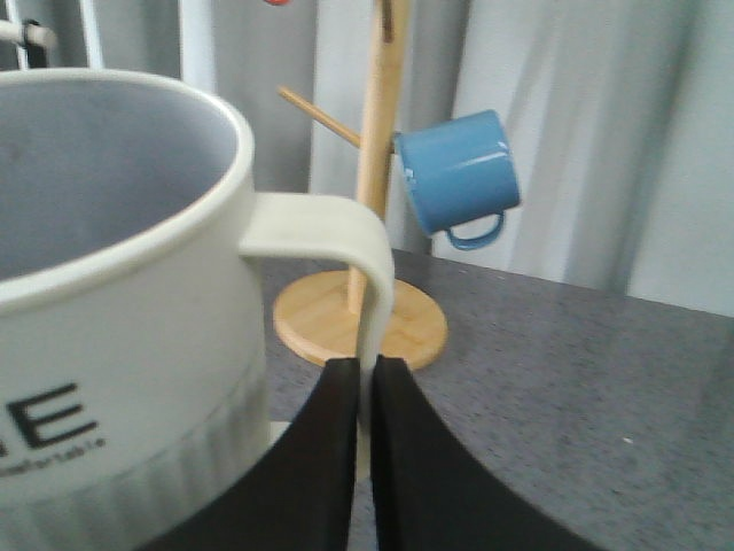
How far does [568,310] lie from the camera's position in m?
0.501

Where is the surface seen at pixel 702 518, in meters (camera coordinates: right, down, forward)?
(0.181, 0.136, 0.303)

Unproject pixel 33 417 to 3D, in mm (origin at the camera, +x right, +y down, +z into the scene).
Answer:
(-40, 19, 69)

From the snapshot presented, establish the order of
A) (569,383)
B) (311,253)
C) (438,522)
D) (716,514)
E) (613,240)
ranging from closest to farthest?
1. (438,522)
2. (311,253)
3. (716,514)
4. (569,383)
5. (613,240)

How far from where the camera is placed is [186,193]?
11.3 cm

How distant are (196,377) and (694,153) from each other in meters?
0.506

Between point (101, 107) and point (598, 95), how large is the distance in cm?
46.1

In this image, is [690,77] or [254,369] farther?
[690,77]

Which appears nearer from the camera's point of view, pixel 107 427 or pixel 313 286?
pixel 107 427

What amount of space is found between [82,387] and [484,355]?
14.93 inches

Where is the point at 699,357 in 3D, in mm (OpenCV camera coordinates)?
(266, 75, 451)

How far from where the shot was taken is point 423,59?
527 millimetres

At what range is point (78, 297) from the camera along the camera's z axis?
0.064m

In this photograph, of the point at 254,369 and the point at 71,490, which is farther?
the point at 254,369

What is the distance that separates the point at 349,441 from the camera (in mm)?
84

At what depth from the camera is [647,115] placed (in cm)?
48.9

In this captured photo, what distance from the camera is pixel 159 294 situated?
72 millimetres

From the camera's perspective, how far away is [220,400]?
0.092m

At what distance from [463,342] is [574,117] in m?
0.222

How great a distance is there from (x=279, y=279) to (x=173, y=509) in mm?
405

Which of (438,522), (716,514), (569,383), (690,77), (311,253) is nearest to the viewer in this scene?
(438,522)

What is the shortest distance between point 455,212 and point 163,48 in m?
0.401

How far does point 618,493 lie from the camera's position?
31.4cm
